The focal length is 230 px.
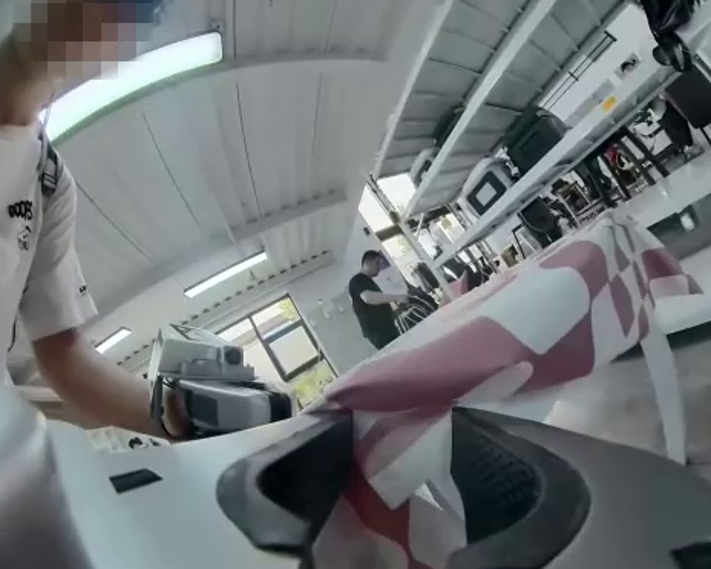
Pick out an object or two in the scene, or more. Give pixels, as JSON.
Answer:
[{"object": "tablecloth", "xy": [524, 305]}]

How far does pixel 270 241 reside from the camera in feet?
11.952

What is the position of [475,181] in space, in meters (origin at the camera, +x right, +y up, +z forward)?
(0.636, 0.572, 1.093)

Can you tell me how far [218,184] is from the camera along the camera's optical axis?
2.188 metres

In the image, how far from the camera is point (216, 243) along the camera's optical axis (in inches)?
108.08

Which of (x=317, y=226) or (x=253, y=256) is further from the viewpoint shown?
(x=317, y=226)

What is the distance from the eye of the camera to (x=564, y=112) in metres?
3.509

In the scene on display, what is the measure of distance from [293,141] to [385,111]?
101.6cm

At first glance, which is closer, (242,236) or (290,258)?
(242,236)

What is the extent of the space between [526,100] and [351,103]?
1.783m

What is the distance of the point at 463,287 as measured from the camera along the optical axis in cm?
204.2

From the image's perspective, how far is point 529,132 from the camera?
0.745 meters

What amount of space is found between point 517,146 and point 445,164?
44.7 cm

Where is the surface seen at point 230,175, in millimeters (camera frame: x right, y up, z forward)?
(-1299, 1096, 2183)

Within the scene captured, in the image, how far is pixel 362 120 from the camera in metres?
2.345

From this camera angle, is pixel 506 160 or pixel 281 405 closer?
pixel 281 405

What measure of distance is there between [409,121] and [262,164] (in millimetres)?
1655

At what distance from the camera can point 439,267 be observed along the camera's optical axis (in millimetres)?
1575
